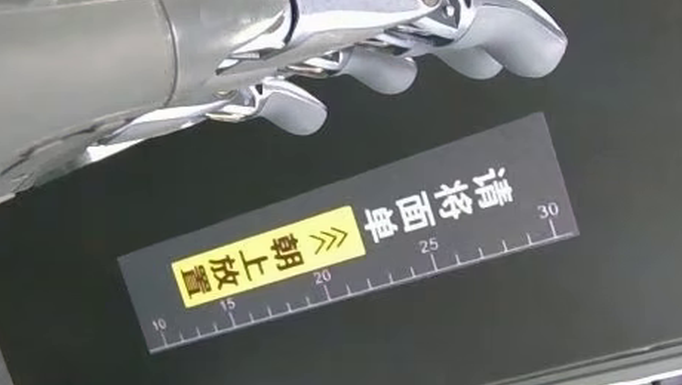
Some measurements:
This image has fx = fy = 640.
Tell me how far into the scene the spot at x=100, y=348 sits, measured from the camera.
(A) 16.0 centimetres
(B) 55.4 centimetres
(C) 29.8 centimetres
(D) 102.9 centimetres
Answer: C
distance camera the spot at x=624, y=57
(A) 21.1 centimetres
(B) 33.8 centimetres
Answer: A
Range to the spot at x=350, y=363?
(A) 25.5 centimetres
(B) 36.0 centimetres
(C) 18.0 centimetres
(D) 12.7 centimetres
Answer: A
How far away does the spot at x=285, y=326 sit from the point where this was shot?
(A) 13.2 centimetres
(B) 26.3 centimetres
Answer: B
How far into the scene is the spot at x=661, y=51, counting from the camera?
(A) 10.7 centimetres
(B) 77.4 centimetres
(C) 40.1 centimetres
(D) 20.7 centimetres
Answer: D
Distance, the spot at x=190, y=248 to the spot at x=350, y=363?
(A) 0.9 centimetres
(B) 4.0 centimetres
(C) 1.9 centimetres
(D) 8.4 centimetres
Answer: D
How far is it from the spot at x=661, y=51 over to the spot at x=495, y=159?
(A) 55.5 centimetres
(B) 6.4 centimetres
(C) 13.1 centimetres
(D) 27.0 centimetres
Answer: B
